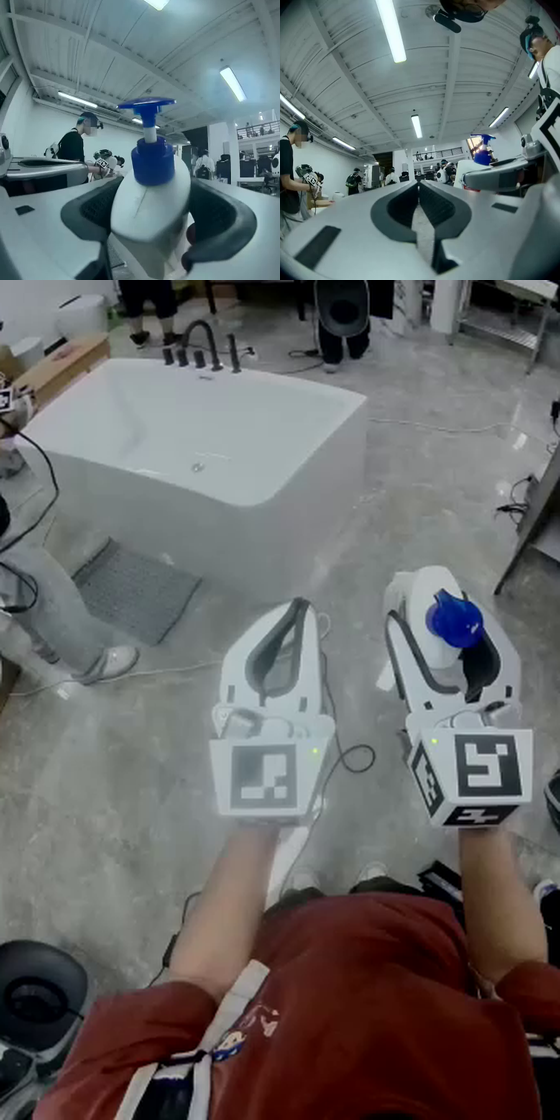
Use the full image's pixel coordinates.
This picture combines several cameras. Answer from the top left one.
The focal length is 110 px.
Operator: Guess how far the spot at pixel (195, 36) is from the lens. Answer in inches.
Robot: About 41.4 inches.
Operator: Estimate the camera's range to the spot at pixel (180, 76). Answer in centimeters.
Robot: About 193.0 centimeters.
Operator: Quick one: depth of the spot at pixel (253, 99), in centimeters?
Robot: About 195.9 centimeters.
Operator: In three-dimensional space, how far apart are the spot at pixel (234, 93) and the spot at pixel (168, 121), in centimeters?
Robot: About 263.1 centimeters.
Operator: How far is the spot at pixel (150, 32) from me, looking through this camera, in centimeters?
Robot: About 115.5 centimeters.
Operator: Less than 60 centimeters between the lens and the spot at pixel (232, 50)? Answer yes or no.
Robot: No.
